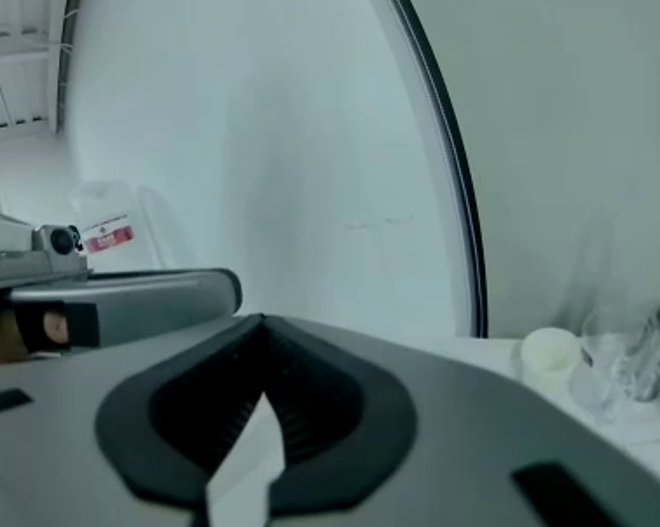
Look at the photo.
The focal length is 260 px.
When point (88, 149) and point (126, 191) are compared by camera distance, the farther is point (88, 149).
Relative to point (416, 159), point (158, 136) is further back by 31.9 cm.
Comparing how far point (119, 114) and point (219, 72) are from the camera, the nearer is point (219, 72).
